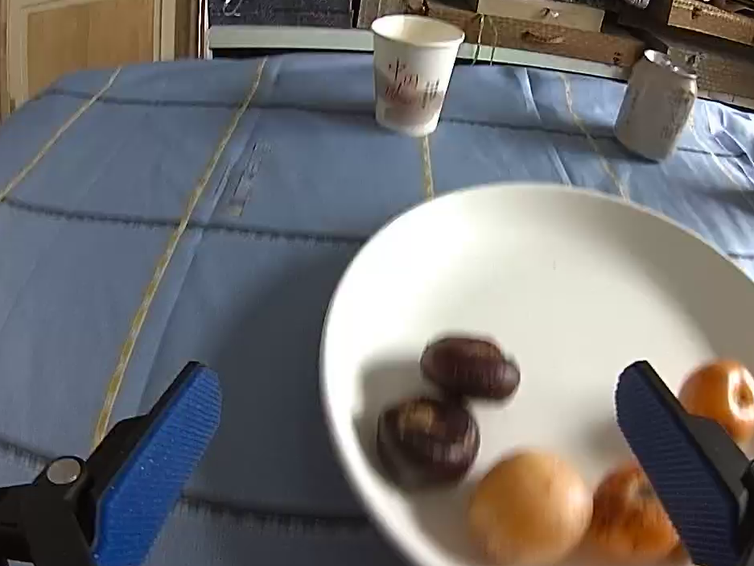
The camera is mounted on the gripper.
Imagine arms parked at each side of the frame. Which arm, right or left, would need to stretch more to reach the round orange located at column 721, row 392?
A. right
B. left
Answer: B
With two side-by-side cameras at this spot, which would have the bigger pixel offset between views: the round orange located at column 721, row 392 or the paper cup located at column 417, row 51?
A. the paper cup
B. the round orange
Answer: B
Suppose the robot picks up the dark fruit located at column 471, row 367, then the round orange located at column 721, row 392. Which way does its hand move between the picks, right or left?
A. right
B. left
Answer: A
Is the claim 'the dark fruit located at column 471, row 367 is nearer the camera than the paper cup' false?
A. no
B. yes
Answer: A
